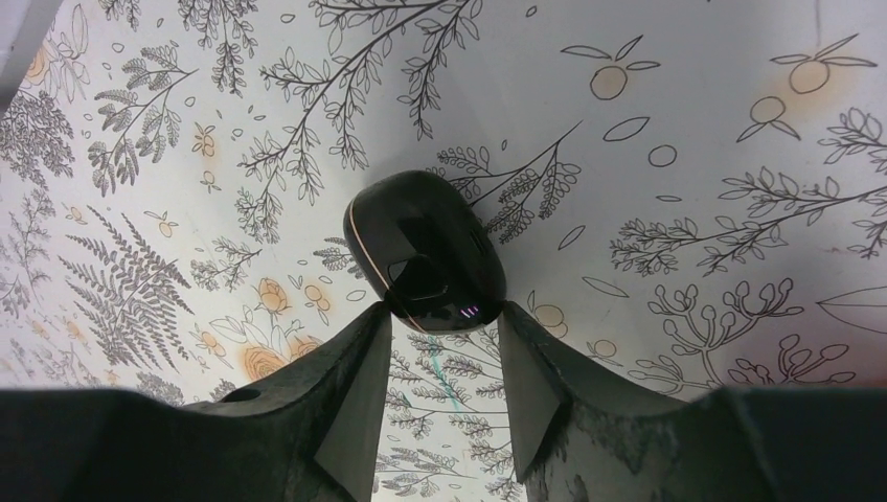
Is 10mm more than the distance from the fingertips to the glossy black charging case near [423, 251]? no
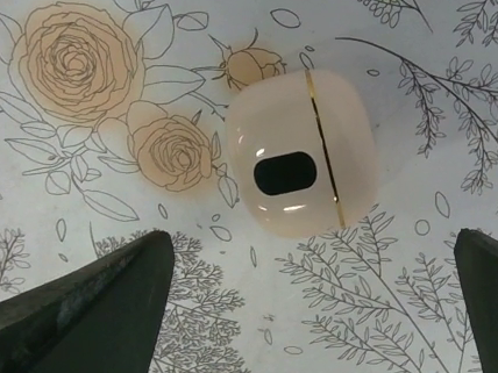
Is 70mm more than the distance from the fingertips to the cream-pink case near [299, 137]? yes
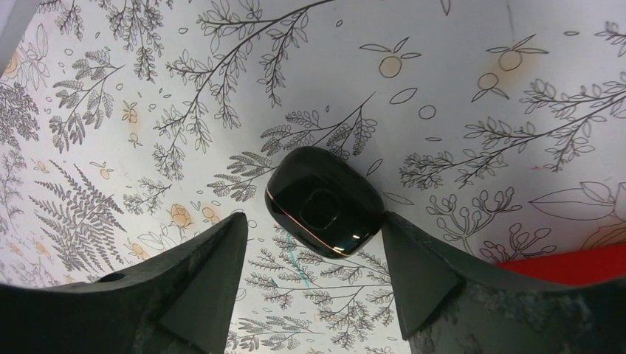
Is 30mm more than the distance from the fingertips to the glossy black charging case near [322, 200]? yes
